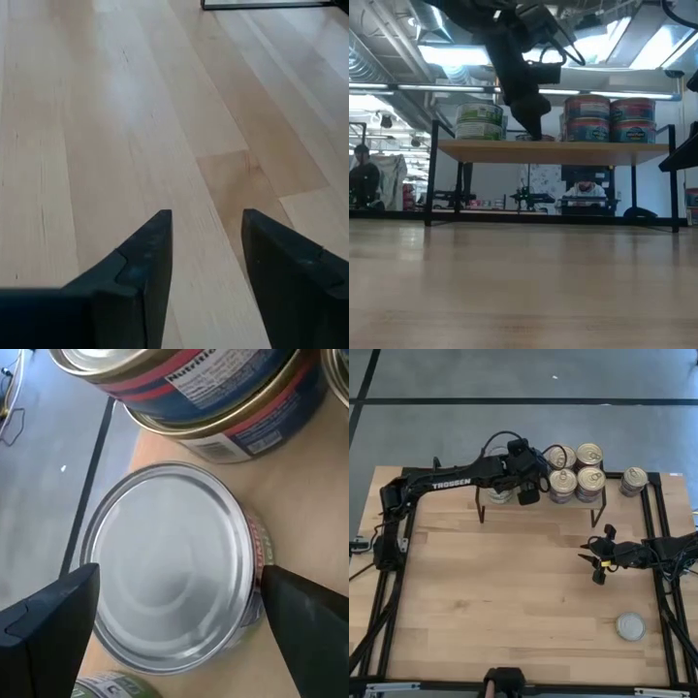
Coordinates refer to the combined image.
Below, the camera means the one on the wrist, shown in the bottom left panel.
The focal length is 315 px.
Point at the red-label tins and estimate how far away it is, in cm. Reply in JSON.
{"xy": [217, 394], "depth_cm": 9.8}
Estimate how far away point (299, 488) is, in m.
0.131
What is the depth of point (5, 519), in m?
2.102
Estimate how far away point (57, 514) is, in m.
1.764
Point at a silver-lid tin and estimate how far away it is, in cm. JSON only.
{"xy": [174, 577], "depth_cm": 11.3}
